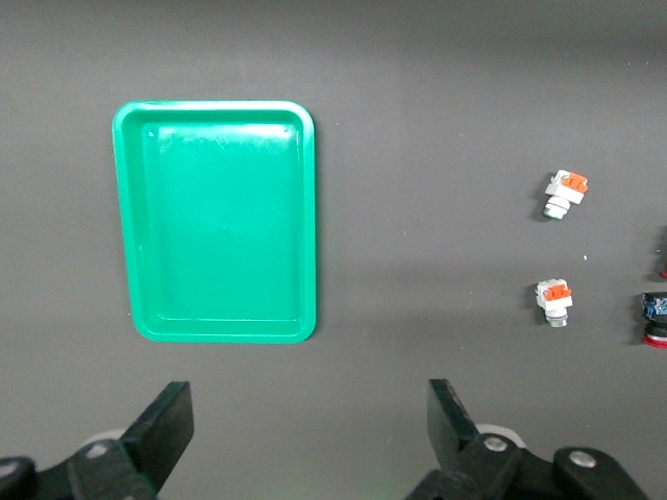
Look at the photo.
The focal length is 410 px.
[request] The shallow green plastic tray: how wide? (in mm) Use a full sentence.
[reply] Side to side, the width of the shallow green plastic tray is about 262 mm.
